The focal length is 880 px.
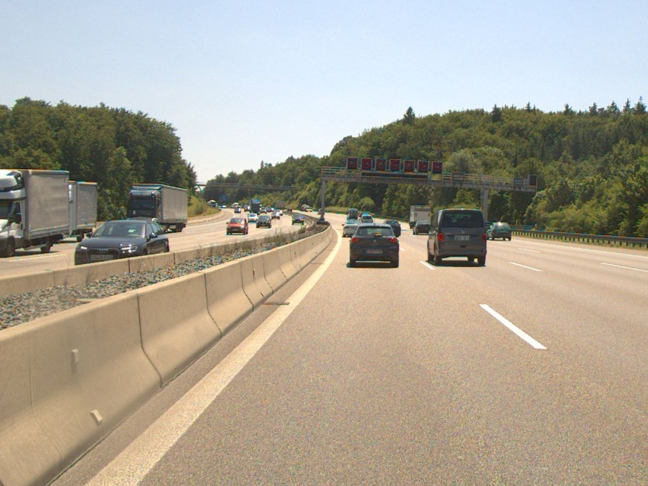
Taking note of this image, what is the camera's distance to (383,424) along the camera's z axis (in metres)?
6.66

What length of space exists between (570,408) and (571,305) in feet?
30.3

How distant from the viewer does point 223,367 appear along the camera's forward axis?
9.30 metres

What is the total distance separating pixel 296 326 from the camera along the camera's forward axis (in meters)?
12.8

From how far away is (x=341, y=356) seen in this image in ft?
32.9

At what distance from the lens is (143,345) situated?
8.11m

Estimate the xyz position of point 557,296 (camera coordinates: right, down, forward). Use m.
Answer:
(4.90, 1.07, 18.14)

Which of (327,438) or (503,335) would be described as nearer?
(327,438)

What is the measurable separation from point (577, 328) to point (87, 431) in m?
8.36

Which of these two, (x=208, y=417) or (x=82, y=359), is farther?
(x=208, y=417)

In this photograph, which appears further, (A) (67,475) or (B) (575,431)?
(B) (575,431)

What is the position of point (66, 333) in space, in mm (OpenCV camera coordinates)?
(-1715, 573, 6089)

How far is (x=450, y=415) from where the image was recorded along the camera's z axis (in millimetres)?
6943

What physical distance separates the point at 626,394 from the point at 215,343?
522 cm

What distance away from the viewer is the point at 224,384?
27.4 ft

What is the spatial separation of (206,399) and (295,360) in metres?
2.23

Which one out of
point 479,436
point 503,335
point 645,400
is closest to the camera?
point 479,436

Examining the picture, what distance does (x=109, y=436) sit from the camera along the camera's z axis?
20.7 ft

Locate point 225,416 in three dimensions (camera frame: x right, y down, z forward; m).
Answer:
(-0.76, 1.29, 7.02)

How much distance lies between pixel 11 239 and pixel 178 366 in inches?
1113

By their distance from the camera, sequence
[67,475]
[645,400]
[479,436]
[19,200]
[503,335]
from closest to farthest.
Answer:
[67,475] → [479,436] → [645,400] → [503,335] → [19,200]

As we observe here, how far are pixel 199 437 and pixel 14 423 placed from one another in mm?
1461

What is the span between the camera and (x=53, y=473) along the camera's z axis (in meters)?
5.27
